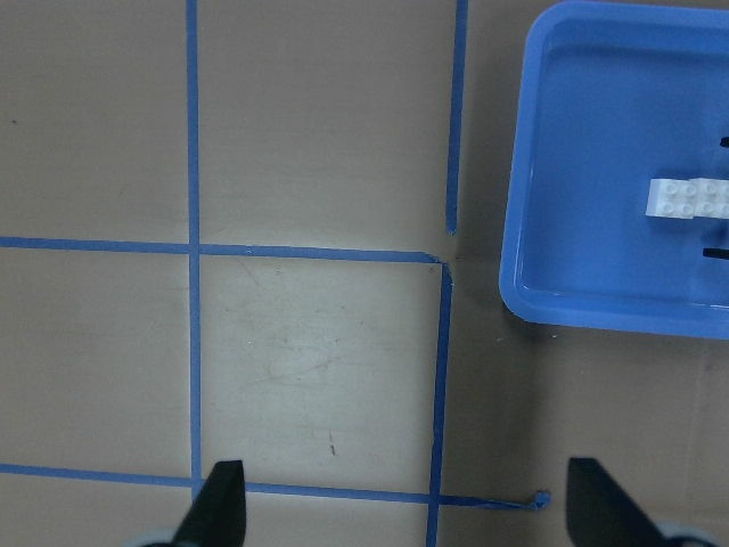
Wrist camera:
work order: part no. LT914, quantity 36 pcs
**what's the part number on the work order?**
LT914

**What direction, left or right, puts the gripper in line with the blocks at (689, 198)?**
right

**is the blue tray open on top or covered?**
open on top

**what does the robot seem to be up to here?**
it seems to be getting ready to pick up or place the white studded pieces in the blue tray.

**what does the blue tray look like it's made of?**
it looks like it's made of plastic.

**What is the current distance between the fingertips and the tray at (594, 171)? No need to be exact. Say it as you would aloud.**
sixteen inches

